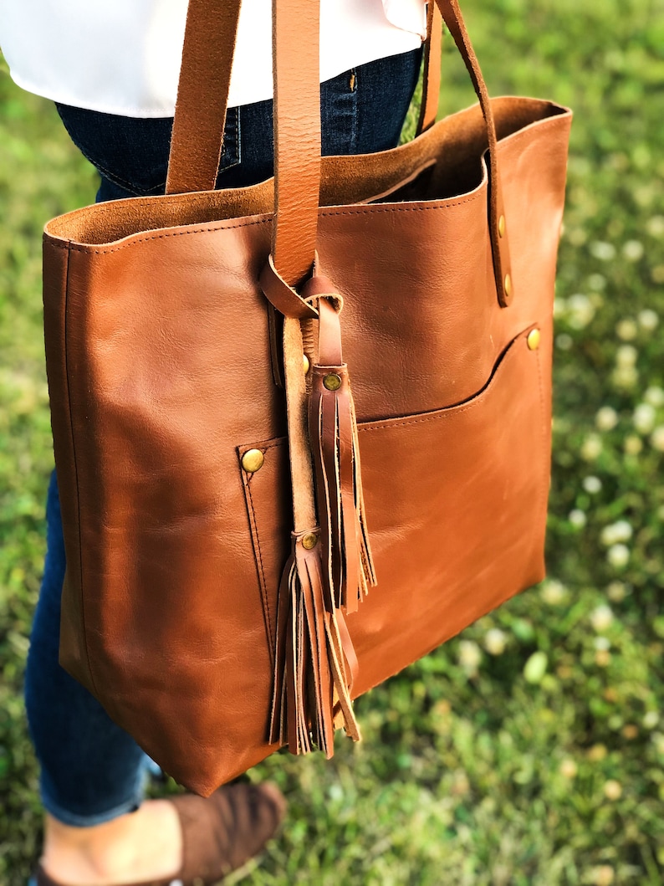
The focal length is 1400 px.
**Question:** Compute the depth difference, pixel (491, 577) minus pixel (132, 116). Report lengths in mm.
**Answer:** Pixel (491, 577) sits 253 mm further back.

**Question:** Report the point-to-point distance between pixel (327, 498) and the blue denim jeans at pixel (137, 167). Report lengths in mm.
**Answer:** approx 267 mm

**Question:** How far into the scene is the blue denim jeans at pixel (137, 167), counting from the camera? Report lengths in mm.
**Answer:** About 984 mm from the camera.

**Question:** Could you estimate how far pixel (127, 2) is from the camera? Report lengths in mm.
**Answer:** 896 mm from the camera.

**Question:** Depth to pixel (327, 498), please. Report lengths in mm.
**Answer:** 965 mm.

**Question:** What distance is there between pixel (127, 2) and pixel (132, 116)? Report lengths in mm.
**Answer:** Around 76 mm.

